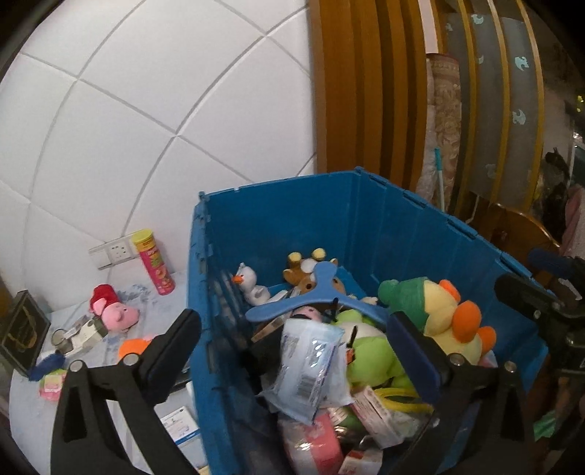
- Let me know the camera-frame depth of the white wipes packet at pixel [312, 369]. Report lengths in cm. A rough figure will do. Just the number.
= 20
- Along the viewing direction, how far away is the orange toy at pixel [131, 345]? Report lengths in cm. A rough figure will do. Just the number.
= 37
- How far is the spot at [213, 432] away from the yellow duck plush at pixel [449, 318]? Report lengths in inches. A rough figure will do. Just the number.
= 9
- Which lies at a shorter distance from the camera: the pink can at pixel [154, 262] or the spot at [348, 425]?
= spot at [348, 425]
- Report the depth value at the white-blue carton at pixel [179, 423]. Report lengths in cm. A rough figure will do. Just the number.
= 29
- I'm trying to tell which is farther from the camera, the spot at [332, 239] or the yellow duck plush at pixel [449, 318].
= spot at [332, 239]
